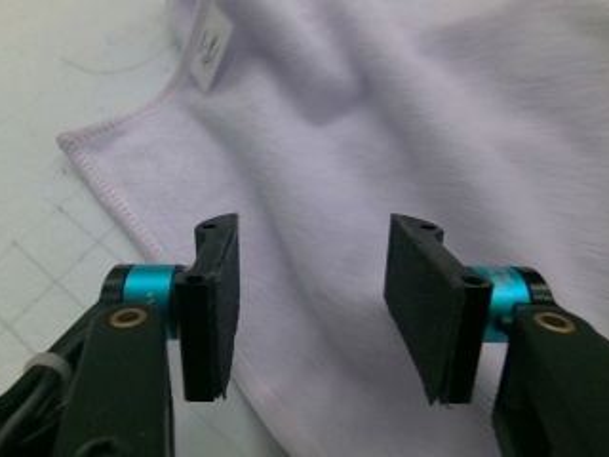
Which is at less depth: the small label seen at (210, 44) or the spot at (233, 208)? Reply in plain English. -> the spot at (233, 208)
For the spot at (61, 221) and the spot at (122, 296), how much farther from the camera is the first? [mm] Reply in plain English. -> Depth difference is 72 millimeters.
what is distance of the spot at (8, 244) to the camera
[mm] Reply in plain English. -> About 144 millimeters.
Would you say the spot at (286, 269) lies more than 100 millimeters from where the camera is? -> Yes.
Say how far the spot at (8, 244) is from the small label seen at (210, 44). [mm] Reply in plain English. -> About 118 millimeters, straight-line.
